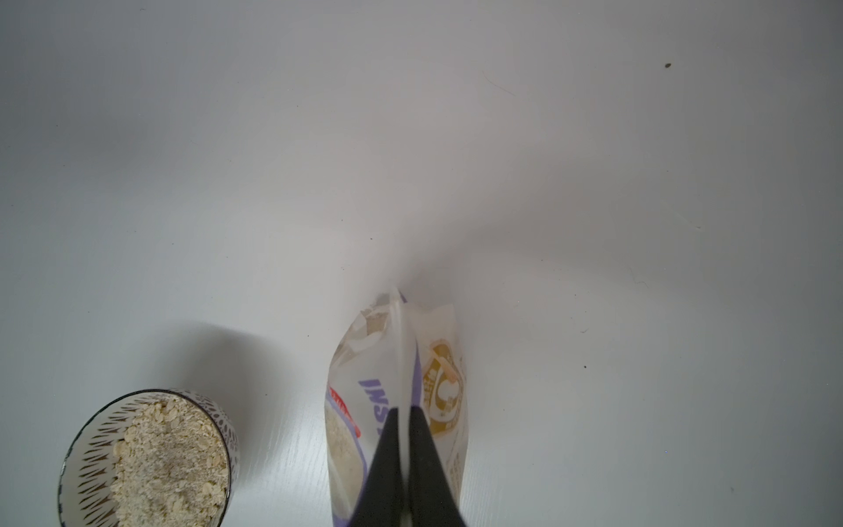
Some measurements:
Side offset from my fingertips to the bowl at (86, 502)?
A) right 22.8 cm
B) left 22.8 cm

B

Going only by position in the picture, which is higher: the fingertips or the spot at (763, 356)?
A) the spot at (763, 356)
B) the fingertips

A

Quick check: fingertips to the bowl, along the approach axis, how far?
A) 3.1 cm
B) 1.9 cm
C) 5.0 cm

C

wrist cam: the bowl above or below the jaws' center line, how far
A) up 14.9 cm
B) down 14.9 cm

B

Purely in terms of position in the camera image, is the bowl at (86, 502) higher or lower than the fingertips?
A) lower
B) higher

A

